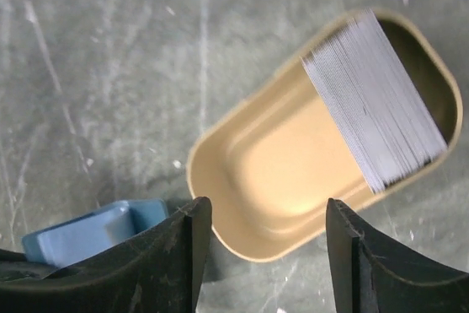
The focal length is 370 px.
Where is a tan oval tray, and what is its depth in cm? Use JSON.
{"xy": [271, 162], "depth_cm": 29.4}
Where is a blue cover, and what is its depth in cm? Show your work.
Location: (66, 243)
Edge pixels: (27, 257), (165, 206)
Size in the image = √((165 − 27)² + (257 − 206)²) = 147 px
Real size ≈ 12.0 cm
Depth = focal length × real size ÷ size in the image = 370 × 12.0 ÷ 147 = 30.2 cm
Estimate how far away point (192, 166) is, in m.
0.274
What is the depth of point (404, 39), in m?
0.235
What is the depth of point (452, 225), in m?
0.249
